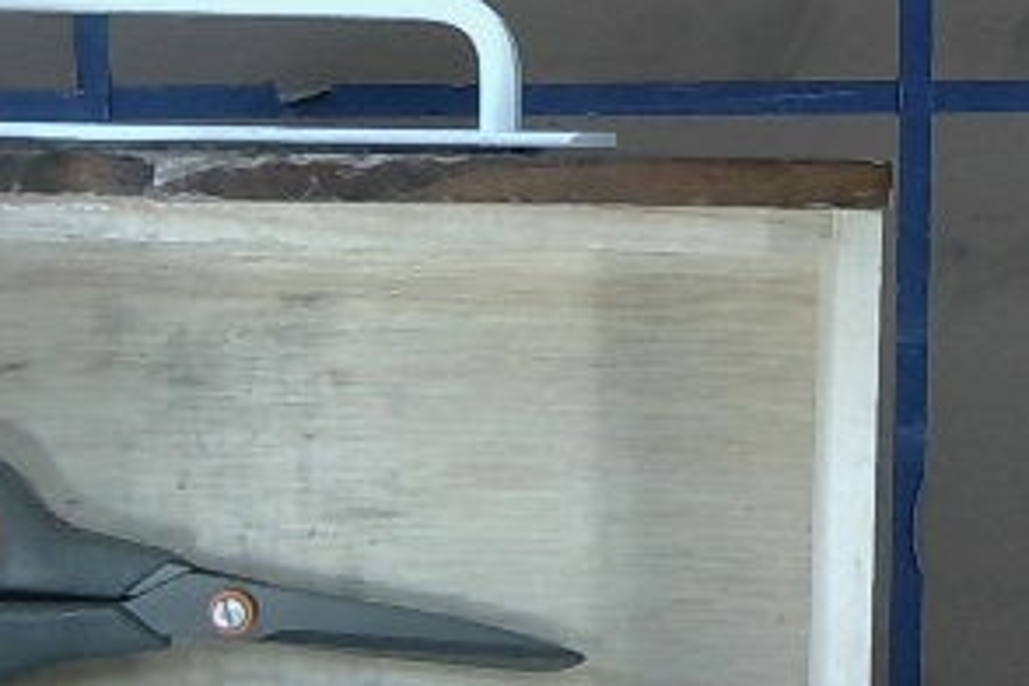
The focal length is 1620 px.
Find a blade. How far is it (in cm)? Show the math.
Pixel: (204, 603)
Endpoints: (128, 600), (535, 637)
Size in pixels = √((535 − 128)² + (637 − 600)²) = 409 px
Real size ≈ 9.3 cm
Distance from the camera = focal length × real size / size in pixels = 1620 × 9.3 / 409 = 36.8 cm
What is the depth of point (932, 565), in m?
0.504
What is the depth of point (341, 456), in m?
0.375
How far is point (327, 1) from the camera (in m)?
0.335
